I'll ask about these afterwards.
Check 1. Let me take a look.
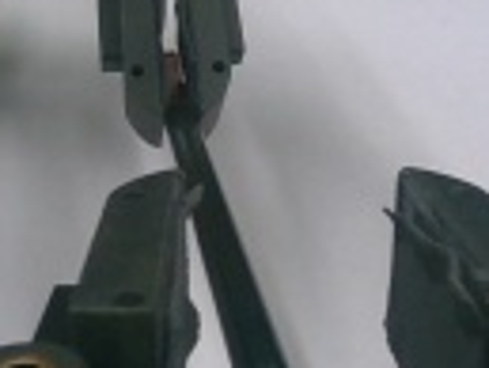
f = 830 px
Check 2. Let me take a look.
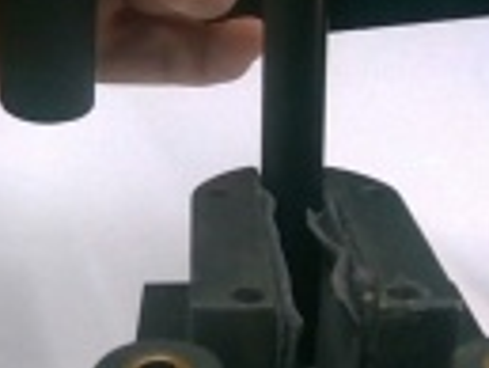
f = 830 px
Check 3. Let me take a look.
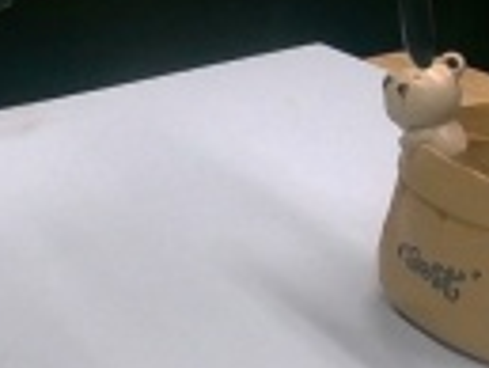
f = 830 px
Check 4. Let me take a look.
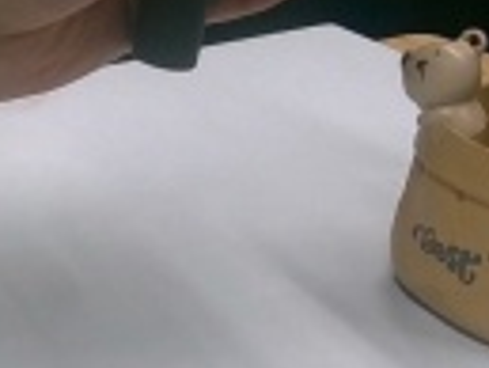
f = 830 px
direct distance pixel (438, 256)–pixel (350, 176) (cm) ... 13.2
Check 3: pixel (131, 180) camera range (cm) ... 45.8
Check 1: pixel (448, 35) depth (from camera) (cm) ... 41.1
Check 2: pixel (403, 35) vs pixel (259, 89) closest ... pixel (259, 89)
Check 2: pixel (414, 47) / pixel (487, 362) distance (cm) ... 51.7
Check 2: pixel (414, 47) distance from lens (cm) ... 56.8
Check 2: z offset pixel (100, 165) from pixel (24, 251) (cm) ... 7.1
